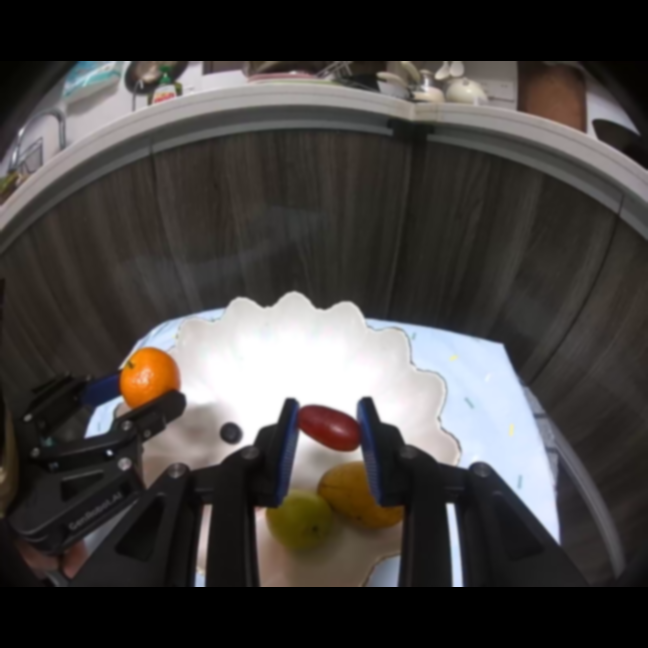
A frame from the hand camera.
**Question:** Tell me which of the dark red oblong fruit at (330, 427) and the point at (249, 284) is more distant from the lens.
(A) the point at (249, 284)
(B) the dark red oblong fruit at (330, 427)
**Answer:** (A)

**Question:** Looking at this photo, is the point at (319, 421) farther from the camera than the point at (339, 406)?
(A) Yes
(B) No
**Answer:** (B)

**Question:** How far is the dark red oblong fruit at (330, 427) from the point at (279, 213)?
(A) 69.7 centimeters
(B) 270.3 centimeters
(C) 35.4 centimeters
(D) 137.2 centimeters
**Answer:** (C)

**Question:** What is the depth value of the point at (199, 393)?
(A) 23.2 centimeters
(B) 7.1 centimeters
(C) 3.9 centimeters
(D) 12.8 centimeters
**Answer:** (A)

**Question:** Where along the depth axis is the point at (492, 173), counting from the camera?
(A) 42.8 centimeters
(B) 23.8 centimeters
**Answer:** (B)

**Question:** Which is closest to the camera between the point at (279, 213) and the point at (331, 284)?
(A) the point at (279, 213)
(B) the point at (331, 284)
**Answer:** (A)

